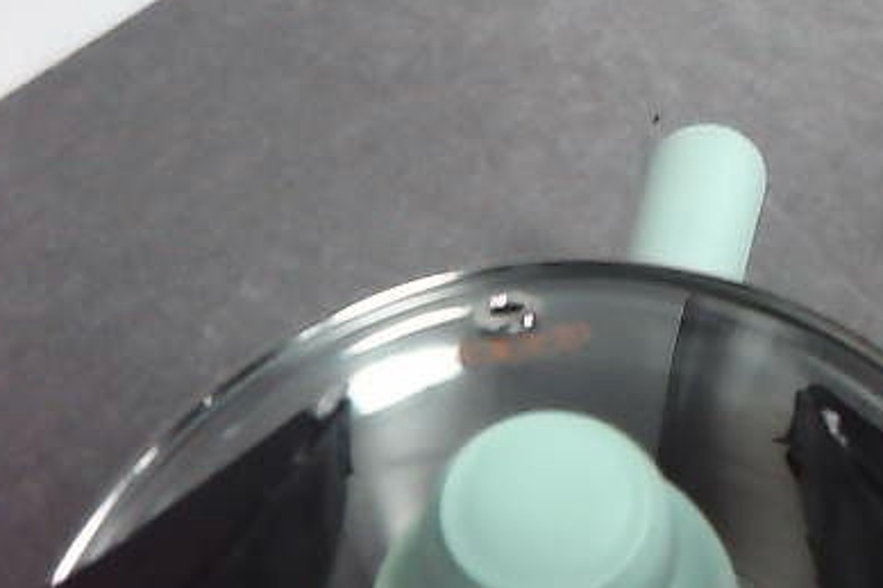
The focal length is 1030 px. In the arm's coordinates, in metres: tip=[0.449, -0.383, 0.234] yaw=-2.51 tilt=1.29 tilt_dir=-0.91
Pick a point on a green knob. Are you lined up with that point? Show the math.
Green knob: at (554, 539)
Going straight down, the gripper lands at: (587, 473)
Gap right in the picture ≈ -0.004 m
Gap up in the picture ≈ -0.009 m
Picture right, in the arm's axes = (cos(yaw), sin(yaw)) = (cos(-2.51), sin(-2.51)) = (-0.807, -0.590)
Picture up, in the arm's axes = (-sin(yaw), cos(yaw)) = (0.590, -0.807)
Move = gap right × picture right + gap up × picture up = -0.004 × (-0.807, -0.590) + (-0.009) × (0.590, -0.807) = (-0.002, 0.010) m
Target = tip + move = (0.449, -0.383) + (-0.002, 0.010) = (0.447, -0.373) m
Distance to move = √((-0.002)² + 0.010²) = 0.010 m
Lined up (within 0.02 m)? 0.010 < 0.02, so yes
